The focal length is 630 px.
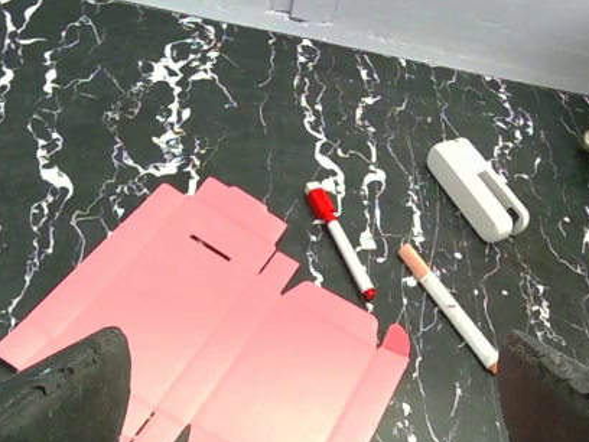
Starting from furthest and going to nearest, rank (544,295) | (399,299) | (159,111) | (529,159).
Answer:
(529,159), (159,111), (544,295), (399,299)

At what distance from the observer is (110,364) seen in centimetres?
13.5

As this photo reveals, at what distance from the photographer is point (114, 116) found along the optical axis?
0.531 metres

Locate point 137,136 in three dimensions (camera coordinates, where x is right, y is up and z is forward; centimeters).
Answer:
(-12.7, 6.8, 52.3)

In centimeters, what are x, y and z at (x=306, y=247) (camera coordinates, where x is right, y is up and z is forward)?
(1.0, -2.2, 49.0)

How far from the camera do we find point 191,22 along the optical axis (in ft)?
2.072

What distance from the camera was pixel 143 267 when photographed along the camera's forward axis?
1.458 feet

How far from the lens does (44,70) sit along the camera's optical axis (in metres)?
0.546

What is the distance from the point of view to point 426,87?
655 millimetres

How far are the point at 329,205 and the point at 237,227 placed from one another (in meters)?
0.078

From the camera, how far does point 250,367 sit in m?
0.415

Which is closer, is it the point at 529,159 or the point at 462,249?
the point at 462,249

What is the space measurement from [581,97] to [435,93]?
0.631ft

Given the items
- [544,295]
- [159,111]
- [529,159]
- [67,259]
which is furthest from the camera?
[529,159]

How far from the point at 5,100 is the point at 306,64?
27.7cm

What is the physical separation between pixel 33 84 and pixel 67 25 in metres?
0.086

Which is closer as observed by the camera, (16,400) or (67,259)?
(16,400)

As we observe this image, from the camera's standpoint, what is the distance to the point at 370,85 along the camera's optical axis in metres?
0.634

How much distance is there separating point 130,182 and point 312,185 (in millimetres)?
143

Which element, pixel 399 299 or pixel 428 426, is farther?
pixel 399 299

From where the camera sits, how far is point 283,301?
1.482ft

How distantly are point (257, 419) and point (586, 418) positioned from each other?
0.319 m

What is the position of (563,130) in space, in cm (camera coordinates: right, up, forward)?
(28.9, 9.6, 66.4)
